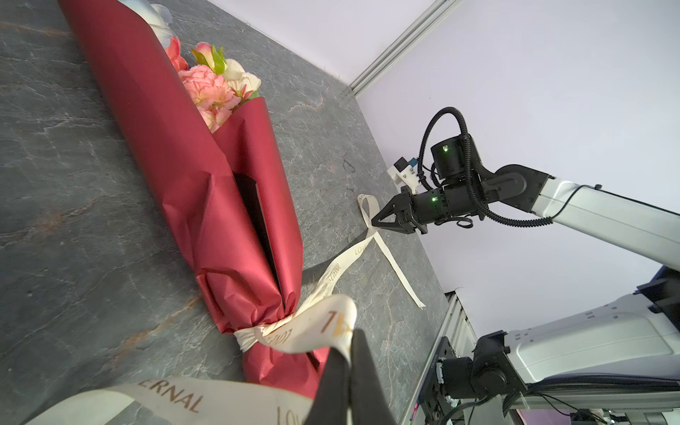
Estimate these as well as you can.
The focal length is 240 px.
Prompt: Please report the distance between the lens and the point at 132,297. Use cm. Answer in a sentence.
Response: In this image, the depth of the point at 132,297 is roughly 18.9 cm.

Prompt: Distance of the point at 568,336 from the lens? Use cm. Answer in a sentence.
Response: The camera is separated from the point at 568,336 by 35.1 cm.

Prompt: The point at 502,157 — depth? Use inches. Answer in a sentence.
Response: Measured from the camera, the point at 502,157 is 26.2 in away.

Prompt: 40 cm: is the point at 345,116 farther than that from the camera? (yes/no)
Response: Yes

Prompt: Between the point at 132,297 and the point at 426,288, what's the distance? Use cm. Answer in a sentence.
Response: The actual distance between the point at 132,297 and the point at 426,288 is close to 57.3 cm.

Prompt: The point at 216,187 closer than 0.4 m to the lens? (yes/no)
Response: Yes

